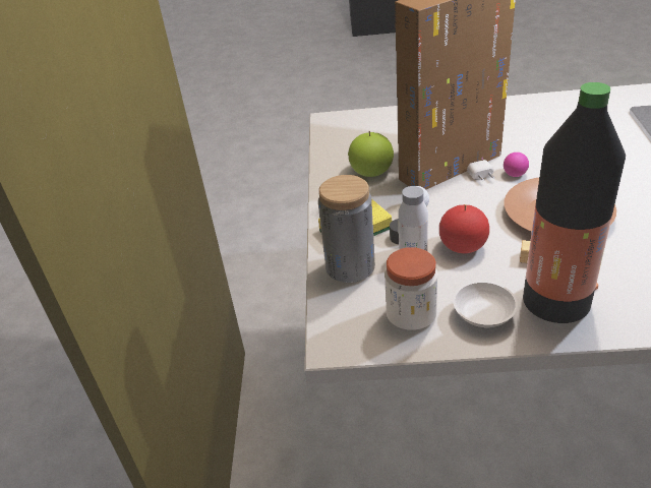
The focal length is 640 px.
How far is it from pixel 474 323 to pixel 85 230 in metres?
0.514

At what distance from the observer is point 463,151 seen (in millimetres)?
1117

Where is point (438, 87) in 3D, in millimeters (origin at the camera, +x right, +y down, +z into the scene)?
(177, -244, 1010)

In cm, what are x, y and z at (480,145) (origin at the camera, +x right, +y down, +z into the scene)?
(27.2, -17.2, 113.4)

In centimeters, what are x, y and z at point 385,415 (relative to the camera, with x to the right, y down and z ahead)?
(15.3, 43.9, 165.5)

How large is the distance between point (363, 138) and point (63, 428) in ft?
3.860

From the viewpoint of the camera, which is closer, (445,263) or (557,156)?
(557,156)

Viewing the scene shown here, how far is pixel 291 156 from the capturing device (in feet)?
8.895

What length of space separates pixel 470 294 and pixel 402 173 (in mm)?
314

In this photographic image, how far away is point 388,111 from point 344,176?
49.8 centimetres

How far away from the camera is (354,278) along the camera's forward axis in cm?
93.4

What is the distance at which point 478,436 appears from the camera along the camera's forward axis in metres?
1.583

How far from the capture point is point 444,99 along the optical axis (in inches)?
40.48

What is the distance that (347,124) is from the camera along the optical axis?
1.324 metres

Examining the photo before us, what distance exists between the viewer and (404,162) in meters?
1.108

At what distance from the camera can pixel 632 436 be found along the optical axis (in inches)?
60.91

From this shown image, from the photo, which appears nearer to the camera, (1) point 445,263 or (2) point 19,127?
(2) point 19,127

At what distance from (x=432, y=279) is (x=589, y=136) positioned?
25.0 cm

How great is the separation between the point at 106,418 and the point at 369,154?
23.32 inches

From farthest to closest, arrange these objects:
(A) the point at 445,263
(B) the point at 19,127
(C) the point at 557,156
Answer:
(A) the point at 445,263 > (C) the point at 557,156 > (B) the point at 19,127

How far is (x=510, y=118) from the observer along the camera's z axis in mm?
1283

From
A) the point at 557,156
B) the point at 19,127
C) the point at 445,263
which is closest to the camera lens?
the point at 19,127
